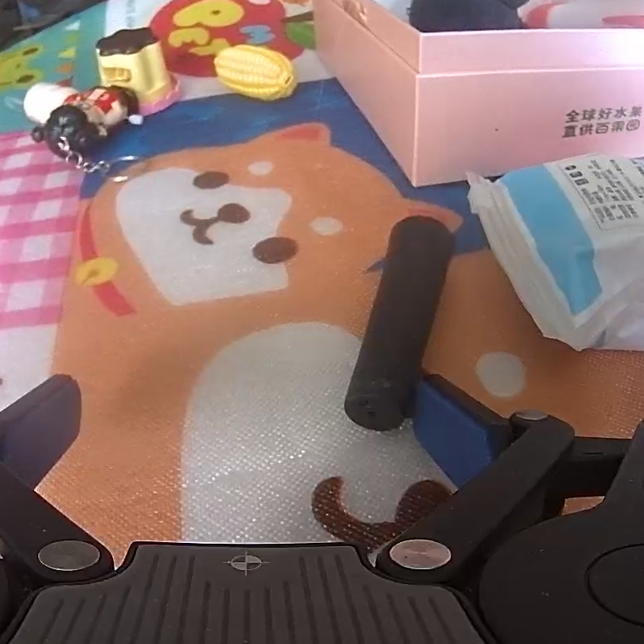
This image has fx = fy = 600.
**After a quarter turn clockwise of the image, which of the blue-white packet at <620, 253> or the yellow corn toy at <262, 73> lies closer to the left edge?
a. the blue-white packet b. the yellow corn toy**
a.

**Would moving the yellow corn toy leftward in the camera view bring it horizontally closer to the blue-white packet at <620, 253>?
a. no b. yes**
a.

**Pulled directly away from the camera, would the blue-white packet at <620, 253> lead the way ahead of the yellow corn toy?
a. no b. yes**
a.

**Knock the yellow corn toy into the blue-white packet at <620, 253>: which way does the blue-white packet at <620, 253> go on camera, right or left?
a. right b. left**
a.

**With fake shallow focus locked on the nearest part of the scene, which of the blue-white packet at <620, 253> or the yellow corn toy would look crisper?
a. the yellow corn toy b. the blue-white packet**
b.

